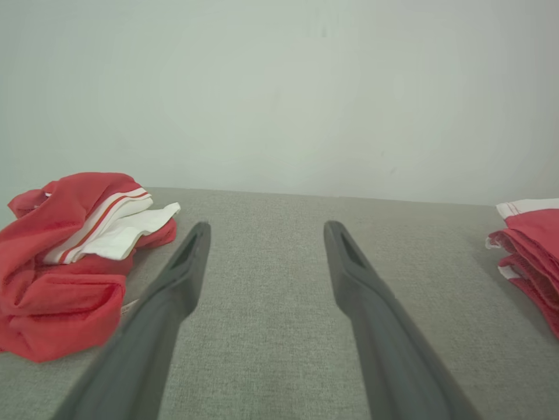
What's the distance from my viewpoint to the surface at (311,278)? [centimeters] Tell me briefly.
From the lens, the surface at (311,278) is about 27.0 cm away.

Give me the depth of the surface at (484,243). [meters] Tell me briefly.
The range from the camera to the surface at (484,243) is 0.354 m.

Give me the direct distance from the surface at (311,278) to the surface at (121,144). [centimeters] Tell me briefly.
Taking depth into account, the surface at (311,278) and the surface at (121,144) are 52.6 cm apart.

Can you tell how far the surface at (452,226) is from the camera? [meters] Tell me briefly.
The surface at (452,226) lies at roughly 0.393 m from the camera.

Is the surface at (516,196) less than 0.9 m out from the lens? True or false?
true

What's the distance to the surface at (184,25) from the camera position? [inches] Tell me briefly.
Measured from the camera, the surface at (184,25) is 19.7 in away.

